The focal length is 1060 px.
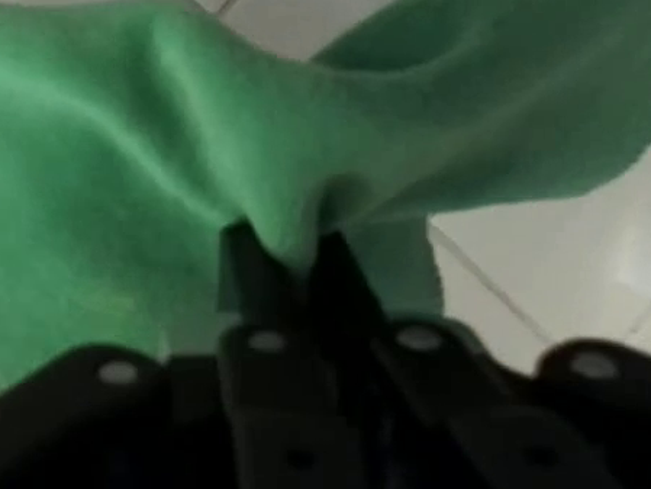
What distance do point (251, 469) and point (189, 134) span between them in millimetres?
73

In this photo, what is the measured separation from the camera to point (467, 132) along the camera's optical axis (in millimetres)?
164

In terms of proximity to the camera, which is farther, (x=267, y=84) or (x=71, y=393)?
(x=267, y=84)

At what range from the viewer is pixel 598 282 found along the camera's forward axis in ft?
1.406

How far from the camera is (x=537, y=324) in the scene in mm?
423

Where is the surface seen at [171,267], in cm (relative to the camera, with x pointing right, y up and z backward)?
(-2.5, -0.4, -17.1)

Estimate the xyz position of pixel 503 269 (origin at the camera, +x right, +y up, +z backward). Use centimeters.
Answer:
(6.2, -0.8, -40.7)

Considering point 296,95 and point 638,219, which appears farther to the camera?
point 638,219

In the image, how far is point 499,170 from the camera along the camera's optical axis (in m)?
0.173

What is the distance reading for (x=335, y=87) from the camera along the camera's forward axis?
6.14 inches

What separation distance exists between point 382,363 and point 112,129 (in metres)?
0.058

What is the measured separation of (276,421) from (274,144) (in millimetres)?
55

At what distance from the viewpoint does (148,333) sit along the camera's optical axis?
0.173 m

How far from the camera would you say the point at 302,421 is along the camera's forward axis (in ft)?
0.354

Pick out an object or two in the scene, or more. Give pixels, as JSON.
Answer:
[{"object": "towel", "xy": [61, 147]}]

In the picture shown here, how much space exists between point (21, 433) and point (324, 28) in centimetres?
25.2

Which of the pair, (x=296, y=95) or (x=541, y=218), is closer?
(x=296, y=95)

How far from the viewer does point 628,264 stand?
0.431m
